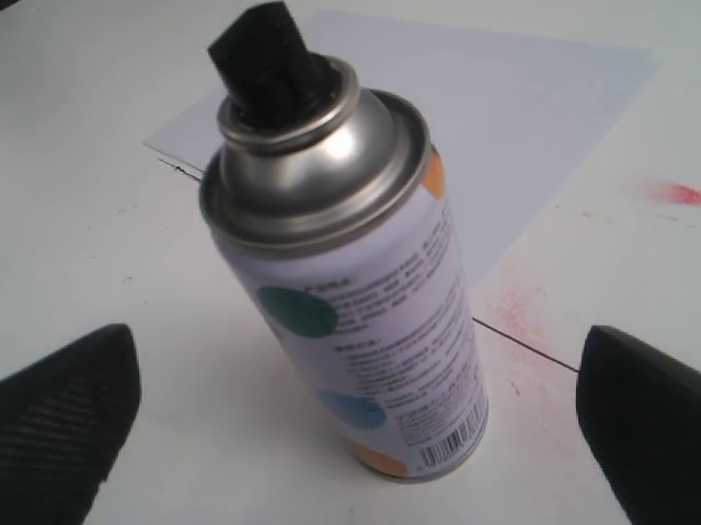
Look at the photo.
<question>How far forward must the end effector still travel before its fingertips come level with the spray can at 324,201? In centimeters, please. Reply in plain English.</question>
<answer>For the fingertips to be even with the spray can at 324,201, the arm must advance 0.9 centimeters.</answer>
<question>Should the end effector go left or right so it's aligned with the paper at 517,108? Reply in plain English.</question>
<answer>The paper at 517,108 is positioned to the gripper's right.</answer>
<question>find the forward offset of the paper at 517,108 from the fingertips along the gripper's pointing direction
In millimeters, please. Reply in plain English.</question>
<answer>The axial distance from the jaws to the paper at 517,108 is 247 millimeters.</answer>
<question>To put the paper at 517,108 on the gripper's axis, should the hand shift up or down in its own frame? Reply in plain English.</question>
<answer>In the gripper's frame, pointing straight at the paper at 517,108 requires the gripper to move up.</answer>
